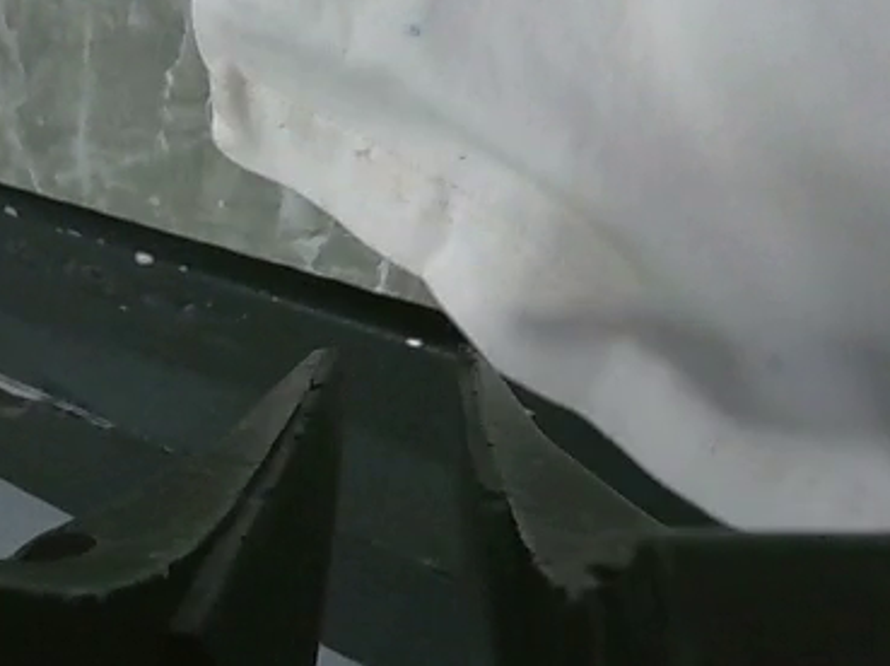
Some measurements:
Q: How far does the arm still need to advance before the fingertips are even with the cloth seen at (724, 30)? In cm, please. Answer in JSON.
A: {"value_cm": 2.8}
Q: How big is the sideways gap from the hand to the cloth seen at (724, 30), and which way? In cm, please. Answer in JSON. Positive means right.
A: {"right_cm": 4.6}
